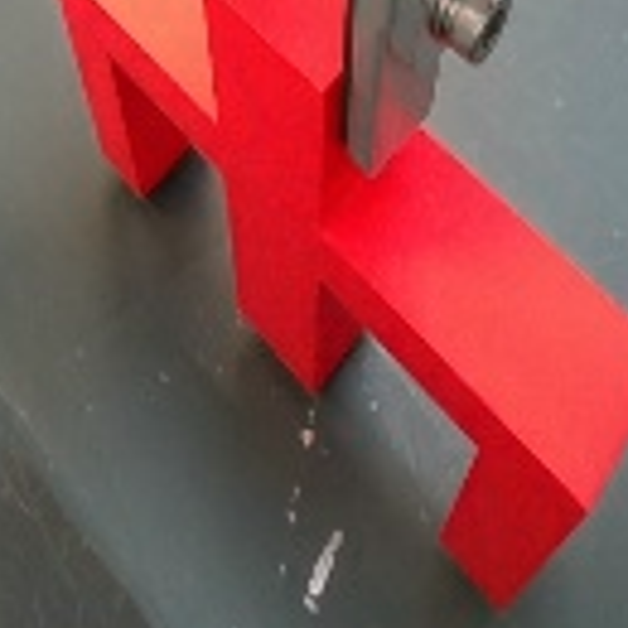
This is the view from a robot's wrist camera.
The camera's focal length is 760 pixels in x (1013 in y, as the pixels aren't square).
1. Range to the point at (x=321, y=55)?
13 cm
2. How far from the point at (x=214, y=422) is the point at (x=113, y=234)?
6 cm
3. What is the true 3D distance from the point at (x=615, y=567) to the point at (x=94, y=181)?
18 cm
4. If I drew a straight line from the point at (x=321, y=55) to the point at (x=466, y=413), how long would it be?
6 cm
